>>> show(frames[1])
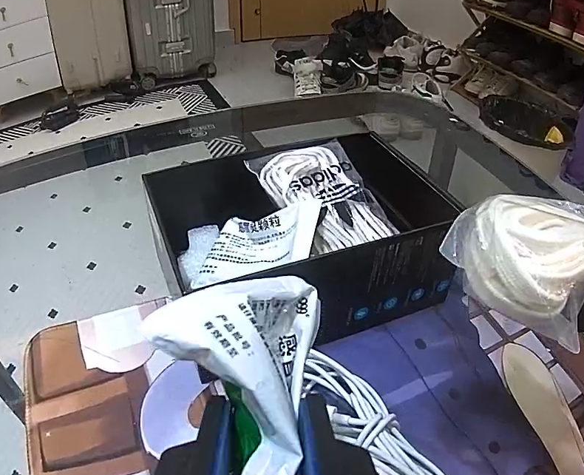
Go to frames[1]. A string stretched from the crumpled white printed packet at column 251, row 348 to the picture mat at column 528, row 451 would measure 20.6 centimeters.
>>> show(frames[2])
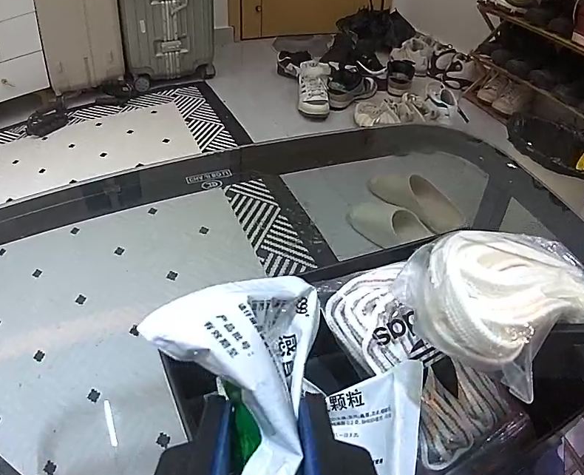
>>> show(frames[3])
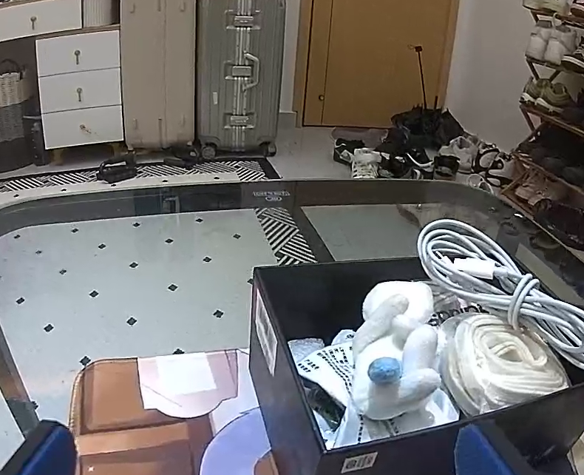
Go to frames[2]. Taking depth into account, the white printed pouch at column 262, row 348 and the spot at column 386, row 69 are 176.2 centimeters apart.
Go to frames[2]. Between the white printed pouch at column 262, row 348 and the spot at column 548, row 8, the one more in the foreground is the white printed pouch at column 262, row 348.
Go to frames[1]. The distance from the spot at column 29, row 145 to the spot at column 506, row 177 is 151.4 centimeters.
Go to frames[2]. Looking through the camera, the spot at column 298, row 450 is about 9.8 centimeters away.
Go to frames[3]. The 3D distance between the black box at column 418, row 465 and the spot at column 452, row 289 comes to 10.3 centimeters.
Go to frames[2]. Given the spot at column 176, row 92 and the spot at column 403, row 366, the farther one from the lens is the spot at column 176, row 92.
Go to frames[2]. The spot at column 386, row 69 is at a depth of 168.3 centimeters.
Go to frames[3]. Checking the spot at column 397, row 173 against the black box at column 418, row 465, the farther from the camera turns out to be the spot at column 397, row 173.
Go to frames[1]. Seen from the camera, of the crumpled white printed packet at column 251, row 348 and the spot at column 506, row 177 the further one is the spot at column 506, row 177.
